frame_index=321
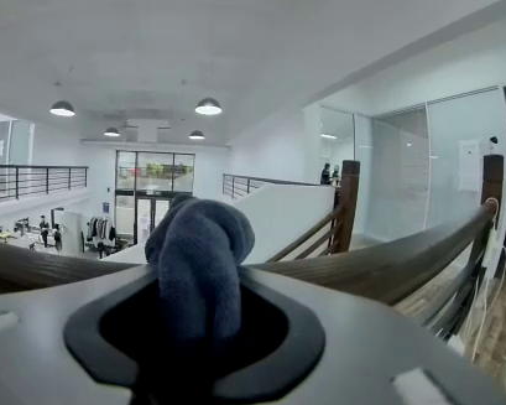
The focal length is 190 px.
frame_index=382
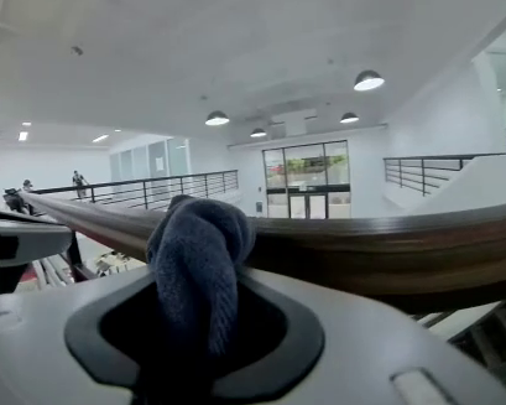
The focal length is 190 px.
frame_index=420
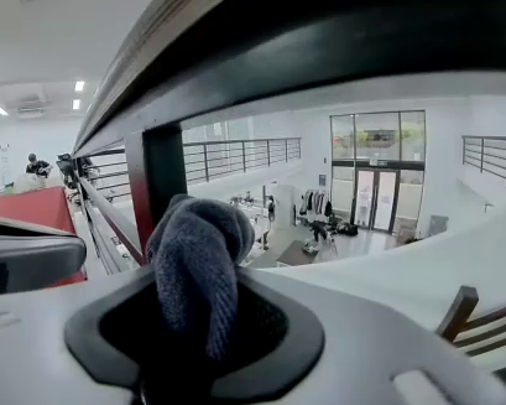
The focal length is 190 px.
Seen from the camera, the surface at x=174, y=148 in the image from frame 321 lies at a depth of 6.97 m.
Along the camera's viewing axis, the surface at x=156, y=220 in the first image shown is 7.38 m out.
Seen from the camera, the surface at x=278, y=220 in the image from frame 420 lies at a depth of 8.70 m.
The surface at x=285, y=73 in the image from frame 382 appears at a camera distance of 4.15 m.
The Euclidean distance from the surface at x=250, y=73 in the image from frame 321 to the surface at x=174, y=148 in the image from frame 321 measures 4.60 m.
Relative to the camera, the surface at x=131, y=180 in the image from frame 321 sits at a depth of 6.69 m.
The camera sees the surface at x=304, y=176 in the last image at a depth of 8.02 m.
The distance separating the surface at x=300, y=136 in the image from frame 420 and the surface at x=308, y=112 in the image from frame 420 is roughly 1.05 m.
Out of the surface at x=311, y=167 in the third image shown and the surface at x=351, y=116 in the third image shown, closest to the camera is the surface at x=351, y=116 in the third image shown.
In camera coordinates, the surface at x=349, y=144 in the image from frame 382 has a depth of 6.91 m.
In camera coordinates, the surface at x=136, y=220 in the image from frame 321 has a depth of 7.04 m.
